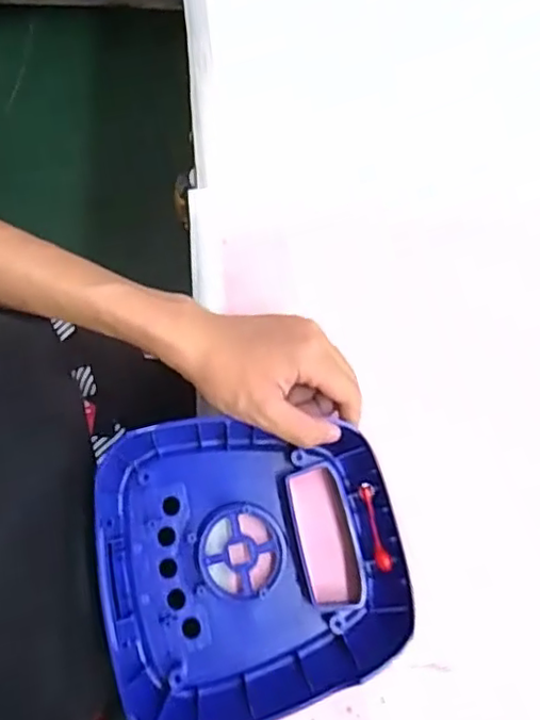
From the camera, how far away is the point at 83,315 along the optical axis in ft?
1.289

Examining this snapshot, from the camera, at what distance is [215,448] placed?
445 mm

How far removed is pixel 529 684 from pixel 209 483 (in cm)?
23.0

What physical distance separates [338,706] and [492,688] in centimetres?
9.6

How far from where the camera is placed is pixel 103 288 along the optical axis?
39.2 centimetres

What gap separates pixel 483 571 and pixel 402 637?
0.092 metres

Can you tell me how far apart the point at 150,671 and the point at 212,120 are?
15.33 inches

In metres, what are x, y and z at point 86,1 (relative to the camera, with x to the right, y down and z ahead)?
(-0.403, -0.787, 1.229)

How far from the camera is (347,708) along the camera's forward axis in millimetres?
441

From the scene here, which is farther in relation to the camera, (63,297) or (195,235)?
(195,235)

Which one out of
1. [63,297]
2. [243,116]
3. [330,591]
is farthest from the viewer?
[243,116]

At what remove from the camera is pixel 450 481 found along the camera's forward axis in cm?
48.7

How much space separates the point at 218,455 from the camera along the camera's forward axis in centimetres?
44.5

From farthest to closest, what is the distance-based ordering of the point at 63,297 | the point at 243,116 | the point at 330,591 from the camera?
the point at 243,116 → the point at 330,591 → the point at 63,297

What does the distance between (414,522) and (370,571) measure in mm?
61

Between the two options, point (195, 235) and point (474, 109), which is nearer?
point (195, 235)

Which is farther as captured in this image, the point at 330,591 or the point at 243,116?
the point at 243,116

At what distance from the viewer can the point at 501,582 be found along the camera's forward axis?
47.3 centimetres

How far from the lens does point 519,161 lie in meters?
0.529

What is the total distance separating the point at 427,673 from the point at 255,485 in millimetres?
151

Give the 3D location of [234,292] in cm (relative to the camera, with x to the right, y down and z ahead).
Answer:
(-2.8, -5.5, 48.2)

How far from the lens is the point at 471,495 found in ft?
1.597

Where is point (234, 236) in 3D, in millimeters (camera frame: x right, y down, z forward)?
(-29, -99, 487)
